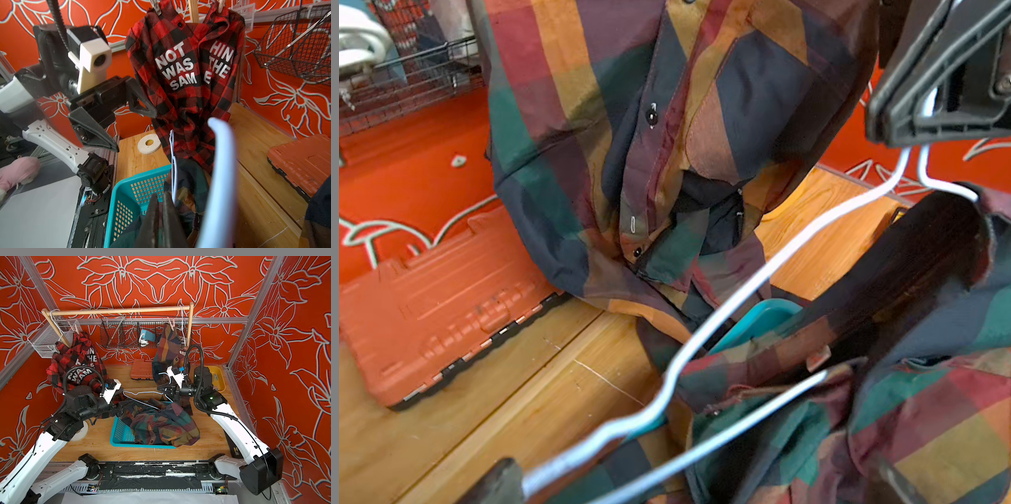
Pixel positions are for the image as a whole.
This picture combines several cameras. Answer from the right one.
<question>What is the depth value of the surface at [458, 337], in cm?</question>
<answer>46.6 cm</answer>
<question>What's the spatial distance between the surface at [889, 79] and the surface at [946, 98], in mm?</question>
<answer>45 mm</answer>
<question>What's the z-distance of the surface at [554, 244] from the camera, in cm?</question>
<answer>41.5 cm</answer>
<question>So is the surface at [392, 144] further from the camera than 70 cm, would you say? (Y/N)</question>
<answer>N</answer>
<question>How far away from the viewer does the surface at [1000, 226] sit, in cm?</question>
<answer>19.4 cm</answer>
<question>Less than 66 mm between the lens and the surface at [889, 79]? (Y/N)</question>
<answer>N</answer>
